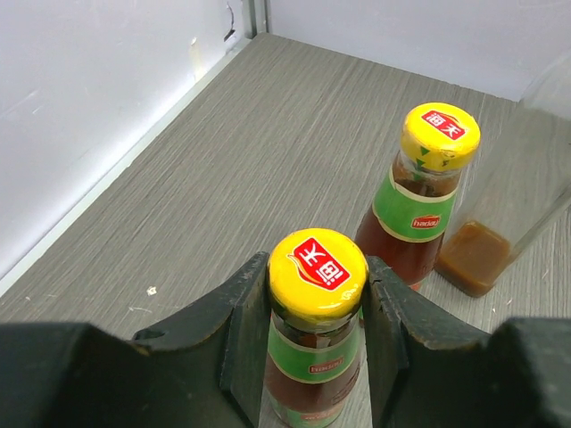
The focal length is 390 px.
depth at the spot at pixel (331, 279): 119 mm
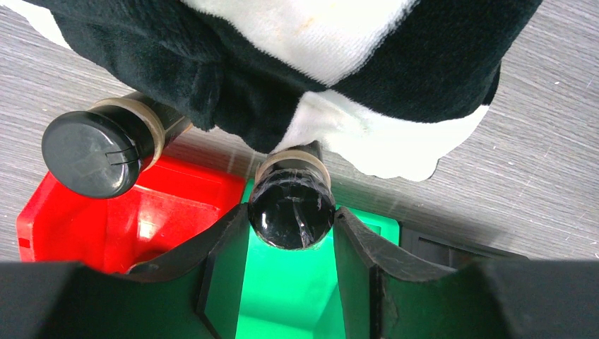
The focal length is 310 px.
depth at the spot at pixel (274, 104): 138 mm
